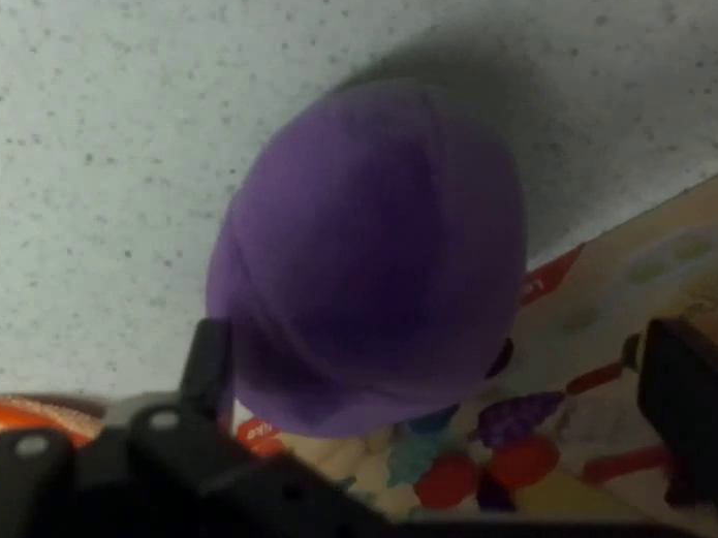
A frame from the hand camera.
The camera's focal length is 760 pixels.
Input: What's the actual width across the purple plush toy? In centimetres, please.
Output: 6.9 centimetres
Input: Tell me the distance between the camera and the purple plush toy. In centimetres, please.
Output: 14.2 centimetres
